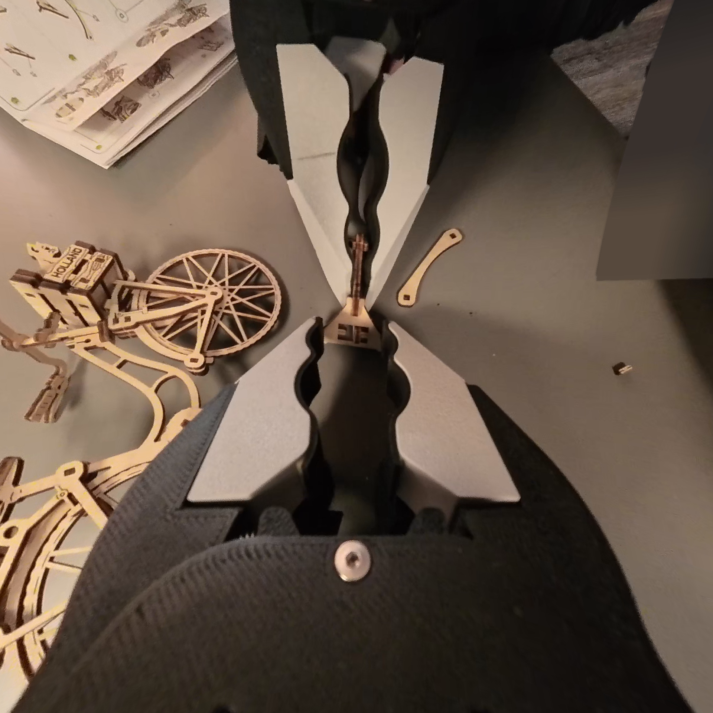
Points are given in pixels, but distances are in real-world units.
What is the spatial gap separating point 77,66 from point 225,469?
329mm

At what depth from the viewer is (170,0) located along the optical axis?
0.791 ft

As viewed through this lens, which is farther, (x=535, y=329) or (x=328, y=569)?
(x=535, y=329)

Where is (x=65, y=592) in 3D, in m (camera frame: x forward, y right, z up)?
(0.122, -0.119, -0.097)

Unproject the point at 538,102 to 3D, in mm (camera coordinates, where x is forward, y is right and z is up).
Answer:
(203, 123, 172)

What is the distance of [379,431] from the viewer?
0.463ft

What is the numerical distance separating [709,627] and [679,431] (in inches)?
2.91

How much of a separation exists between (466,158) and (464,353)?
0.431 ft

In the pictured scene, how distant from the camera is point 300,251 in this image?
0.566 ft

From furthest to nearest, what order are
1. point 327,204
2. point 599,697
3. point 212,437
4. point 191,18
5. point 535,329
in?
point 191,18 → point 535,329 → point 327,204 → point 212,437 → point 599,697

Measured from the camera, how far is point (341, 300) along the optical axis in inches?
5.94

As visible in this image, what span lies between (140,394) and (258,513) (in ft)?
0.401

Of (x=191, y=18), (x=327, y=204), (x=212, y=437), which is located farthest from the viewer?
(x=191, y=18)

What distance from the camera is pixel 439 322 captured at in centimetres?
15.7

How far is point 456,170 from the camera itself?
18.7 cm

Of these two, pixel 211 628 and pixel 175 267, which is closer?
pixel 211 628

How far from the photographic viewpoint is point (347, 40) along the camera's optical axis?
118 mm

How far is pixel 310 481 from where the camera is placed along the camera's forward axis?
0.236 feet

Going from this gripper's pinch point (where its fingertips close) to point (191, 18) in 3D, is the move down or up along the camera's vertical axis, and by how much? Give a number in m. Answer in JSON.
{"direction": "up", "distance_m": 0.218}

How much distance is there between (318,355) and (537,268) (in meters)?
0.132

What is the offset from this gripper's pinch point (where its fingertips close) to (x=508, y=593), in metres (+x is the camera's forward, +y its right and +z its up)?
(-0.106, 0.023, -0.052)

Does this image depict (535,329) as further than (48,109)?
No

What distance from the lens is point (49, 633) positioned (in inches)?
3.54

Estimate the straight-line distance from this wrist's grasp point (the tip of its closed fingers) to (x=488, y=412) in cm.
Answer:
8.3

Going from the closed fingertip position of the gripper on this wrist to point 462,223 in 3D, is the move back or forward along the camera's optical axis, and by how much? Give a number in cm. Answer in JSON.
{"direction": "forward", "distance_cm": 2.3}

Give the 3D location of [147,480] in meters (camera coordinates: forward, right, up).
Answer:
(0.066, -0.046, -0.027)

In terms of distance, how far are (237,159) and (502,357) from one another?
0.204 m
